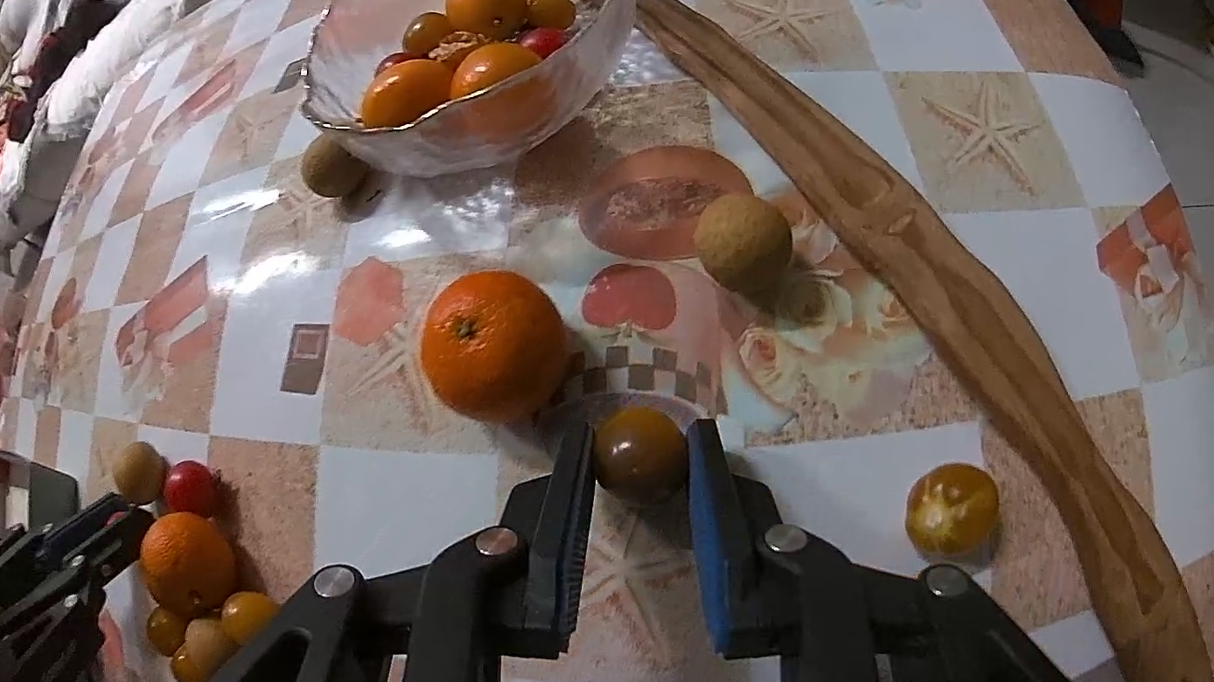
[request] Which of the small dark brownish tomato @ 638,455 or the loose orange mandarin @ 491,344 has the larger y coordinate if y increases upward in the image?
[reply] the loose orange mandarin
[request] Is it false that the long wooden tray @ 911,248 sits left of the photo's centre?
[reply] yes
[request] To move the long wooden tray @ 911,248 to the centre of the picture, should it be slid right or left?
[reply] left
